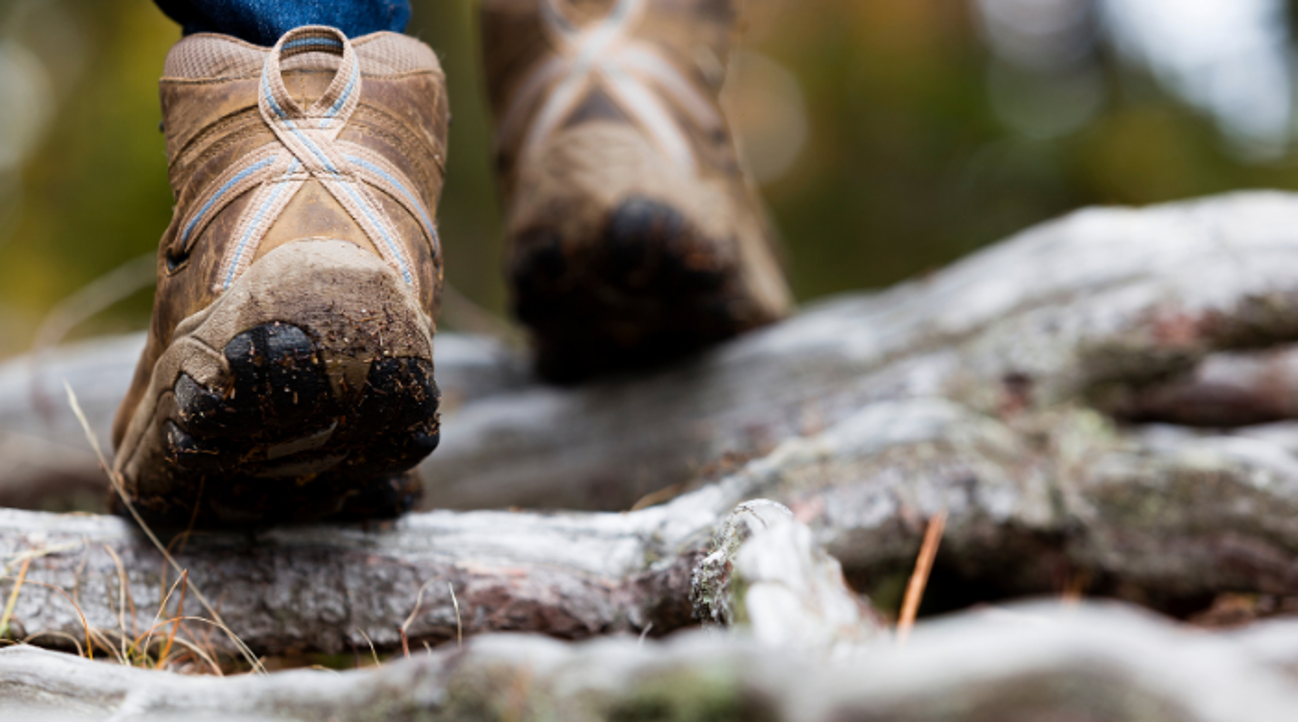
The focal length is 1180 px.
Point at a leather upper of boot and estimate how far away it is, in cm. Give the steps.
Pixel: (296, 161)
Opposite edges: (115, 427), (440, 69)
Apparent span = √((440 − 115)² + (427 − 69)²) = 484 px
Physical span ≈ 15.2 cm
Depth = focal length × physical span ÷ apparent span = 1180 × 15.2 ÷ 484 = 37.1 cm
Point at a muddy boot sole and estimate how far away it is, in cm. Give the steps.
Pixel: (288, 401)
Opposite edges: (133, 501), (418, 316)
Apparent span = √((418 − 133)² + (501 − 316)²) = 340 px
Physical span ≈ 9.9 cm
Depth = focal length × physical span ÷ apparent span = 1180 × 9.9 ÷ 340 = 34.4 cm
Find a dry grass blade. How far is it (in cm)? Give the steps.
Pixel: (152, 534)
Opposite edges: (63, 383), (255, 671)
Apparent span = √((255 − 63)² + (671 − 383)²) = 346 px
Physical span ≈ 11.3 cm
Depth = focal length × physical span ÷ apparent span = 1180 × 11.3 ÷ 346 = 38.5 cm
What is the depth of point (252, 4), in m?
0.389
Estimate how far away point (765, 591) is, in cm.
29.4
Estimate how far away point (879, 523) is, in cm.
48.3
